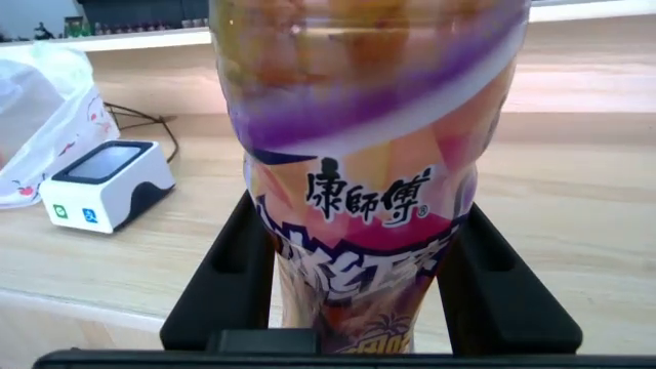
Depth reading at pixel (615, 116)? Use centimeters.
51.6
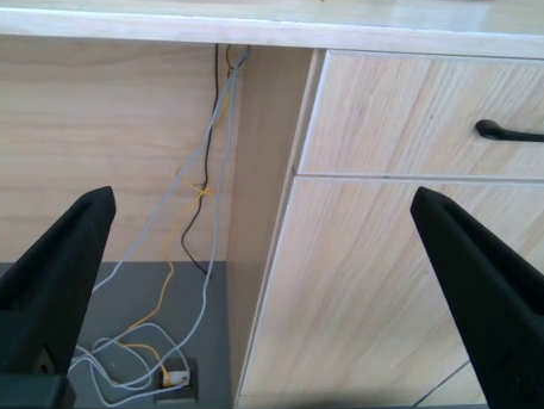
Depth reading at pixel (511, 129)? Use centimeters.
41.2
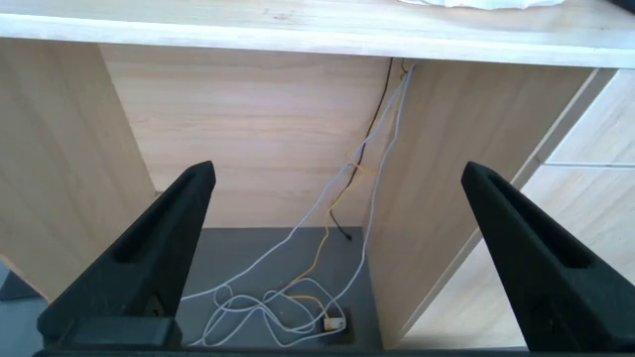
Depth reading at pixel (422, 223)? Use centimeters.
73.9
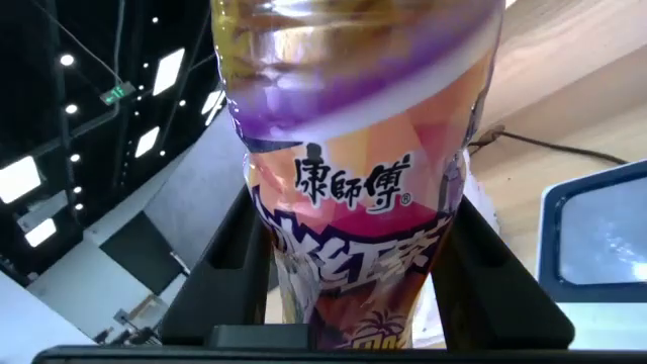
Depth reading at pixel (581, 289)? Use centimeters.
18.0
